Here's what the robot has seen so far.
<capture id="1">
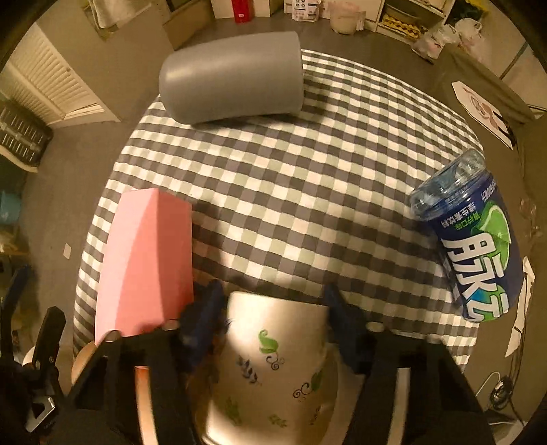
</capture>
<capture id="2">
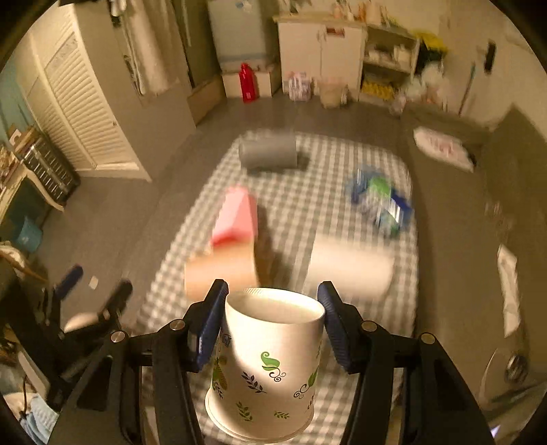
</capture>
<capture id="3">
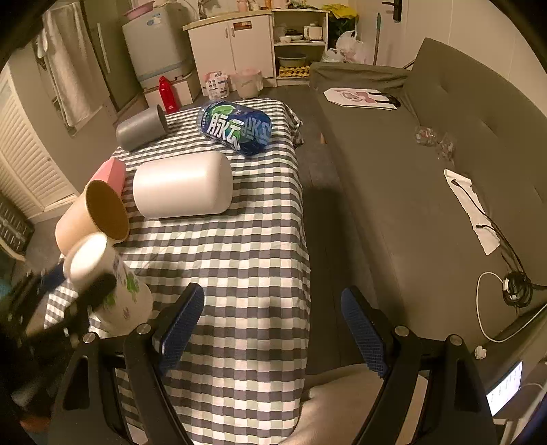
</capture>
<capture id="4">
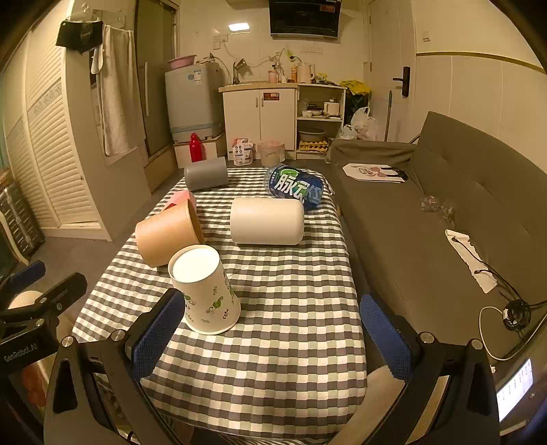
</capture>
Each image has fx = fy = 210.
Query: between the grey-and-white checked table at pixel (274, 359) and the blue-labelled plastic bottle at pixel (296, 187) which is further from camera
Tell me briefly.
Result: Looks like the blue-labelled plastic bottle.
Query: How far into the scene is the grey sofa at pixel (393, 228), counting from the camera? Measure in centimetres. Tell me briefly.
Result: Depth: 66.7 cm.
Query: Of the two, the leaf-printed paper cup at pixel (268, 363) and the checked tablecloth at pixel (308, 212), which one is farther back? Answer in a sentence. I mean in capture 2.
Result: My answer is the checked tablecloth.
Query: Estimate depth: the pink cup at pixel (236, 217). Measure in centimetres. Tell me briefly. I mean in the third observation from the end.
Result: Roughly 27.1 cm.
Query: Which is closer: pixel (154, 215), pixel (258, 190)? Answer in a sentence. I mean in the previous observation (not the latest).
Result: The nearer one is pixel (154, 215).
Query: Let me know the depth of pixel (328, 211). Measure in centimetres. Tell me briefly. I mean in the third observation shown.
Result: Estimated at 85.0 cm.
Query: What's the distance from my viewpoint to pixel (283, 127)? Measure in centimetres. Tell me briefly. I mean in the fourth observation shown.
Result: About 184.4 cm.
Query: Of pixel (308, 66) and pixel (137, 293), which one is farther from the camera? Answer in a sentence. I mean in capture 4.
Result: My answer is pixel (308, 66).
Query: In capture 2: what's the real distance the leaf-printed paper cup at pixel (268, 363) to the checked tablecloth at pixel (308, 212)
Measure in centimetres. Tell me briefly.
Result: Best guess: 28.6 cm.
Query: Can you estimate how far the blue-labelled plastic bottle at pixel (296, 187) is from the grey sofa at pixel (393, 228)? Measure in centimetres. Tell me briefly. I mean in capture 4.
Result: Somewhere around 49.2 cm.
